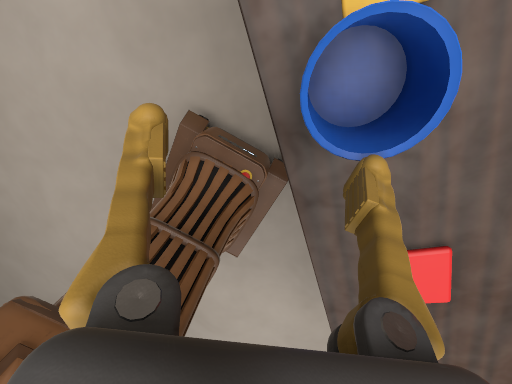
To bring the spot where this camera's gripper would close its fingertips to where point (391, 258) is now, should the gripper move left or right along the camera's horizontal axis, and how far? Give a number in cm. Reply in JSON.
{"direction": "right", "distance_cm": 4.2}

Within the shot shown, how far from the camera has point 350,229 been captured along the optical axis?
0.12m

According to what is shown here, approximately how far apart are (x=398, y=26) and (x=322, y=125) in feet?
0.21

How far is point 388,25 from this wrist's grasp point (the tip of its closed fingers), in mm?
102

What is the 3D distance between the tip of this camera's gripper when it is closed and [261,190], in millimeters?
840

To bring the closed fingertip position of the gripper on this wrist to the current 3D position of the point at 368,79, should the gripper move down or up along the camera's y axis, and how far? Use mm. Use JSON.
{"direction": "up", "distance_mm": 56}

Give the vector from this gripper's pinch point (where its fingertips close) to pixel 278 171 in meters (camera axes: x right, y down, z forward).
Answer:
(0.082, -0.058, 0.807)

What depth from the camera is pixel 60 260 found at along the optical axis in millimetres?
1658

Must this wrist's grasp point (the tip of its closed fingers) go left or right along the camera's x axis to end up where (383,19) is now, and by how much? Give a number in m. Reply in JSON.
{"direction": "right", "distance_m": 0.061}

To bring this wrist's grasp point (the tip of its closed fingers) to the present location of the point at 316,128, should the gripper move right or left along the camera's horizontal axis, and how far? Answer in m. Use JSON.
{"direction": "right", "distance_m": 0.029}

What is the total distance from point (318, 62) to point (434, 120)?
0.278 feet

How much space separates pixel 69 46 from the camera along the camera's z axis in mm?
970

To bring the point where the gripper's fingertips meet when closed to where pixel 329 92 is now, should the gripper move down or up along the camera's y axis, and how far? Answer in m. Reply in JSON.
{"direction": "up", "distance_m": 0.050}

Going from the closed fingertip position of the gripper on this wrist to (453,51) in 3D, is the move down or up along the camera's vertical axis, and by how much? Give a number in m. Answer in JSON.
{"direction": "up", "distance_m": 0.040}

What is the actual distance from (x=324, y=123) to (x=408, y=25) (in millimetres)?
68

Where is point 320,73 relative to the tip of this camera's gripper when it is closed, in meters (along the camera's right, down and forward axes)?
(0.041, -0.061, 0.037)

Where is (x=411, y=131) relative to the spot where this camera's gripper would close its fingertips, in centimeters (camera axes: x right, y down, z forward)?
(7.9, -1.1, -0.3)

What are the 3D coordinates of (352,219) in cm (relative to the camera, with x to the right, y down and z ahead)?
(4.5, 1.3, 11.3)

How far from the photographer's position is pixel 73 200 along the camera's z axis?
53.86 inches

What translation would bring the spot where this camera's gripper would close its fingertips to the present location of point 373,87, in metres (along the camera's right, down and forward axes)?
(0.077, -0.051, 0.035)
